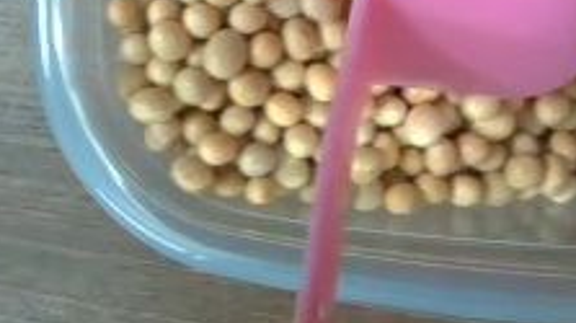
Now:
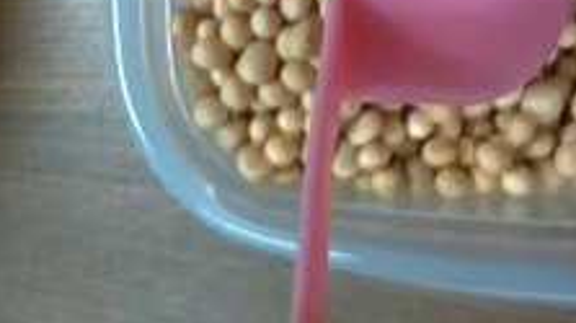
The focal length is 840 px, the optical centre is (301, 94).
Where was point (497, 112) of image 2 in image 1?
[446, 120]
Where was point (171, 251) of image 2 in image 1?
[57, 248]
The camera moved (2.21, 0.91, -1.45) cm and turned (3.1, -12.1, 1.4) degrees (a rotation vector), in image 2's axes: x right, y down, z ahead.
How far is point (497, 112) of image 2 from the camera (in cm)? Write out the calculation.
In image 1: (446, 120)
Lens distortion: small
Without the rotation = (446, 120) rotated by (-3.1, 12.1, -1.4) degrees = (641, 163)
Parallax in x = 641 - 497 = 144 px
Pixels from centre = 641 - 301 = 340 px
Depth = (focal length * move right - pixels from centre * move ahead) / parallax = (840 * 2.21 - 340 * (-1.45)) / 144 = (1856.4 - (-493)) / 144 = 2349.4 / 144 = 16.3 cm
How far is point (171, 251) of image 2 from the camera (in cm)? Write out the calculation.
In image 1: (57, 248)
Lens distortion: small
Without the rotation = (57, 248) rotated by (-3.1, 12.1, -1.4) degrees = (243, 293)
Parallax in x = 243 - 171 = 72 px
Pixels from centre = 243 - 301 = -58 px
Depth = (focal length * move right - pixels from centre * move ahead) / parallax = (840 * 2.21 - (-58) * (-1.45)) / 72 = (1856.4 - 84.1) / 72 = 1772.3 / 72 = 24.6 cm
